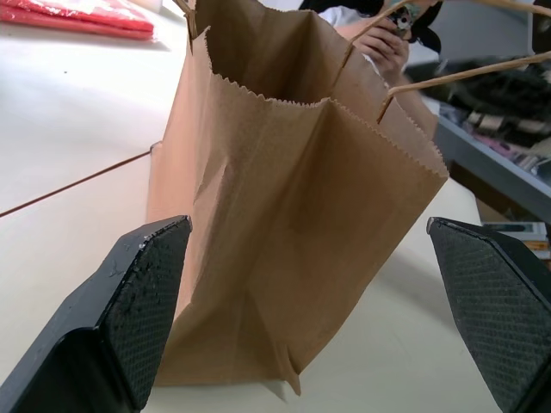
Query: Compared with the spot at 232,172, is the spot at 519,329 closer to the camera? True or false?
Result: True
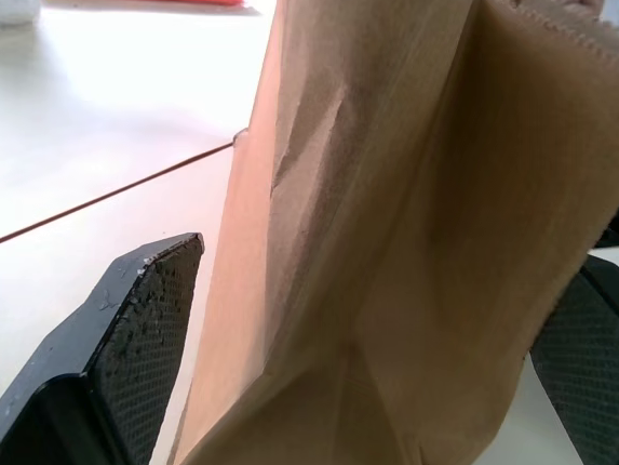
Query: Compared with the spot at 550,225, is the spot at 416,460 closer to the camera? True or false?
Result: False
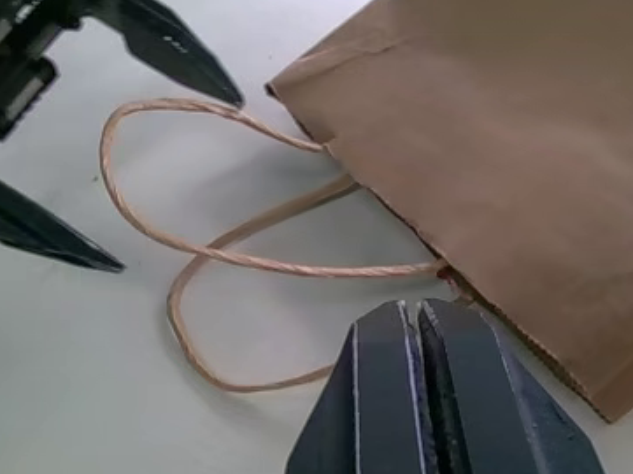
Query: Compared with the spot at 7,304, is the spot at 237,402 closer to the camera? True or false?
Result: True
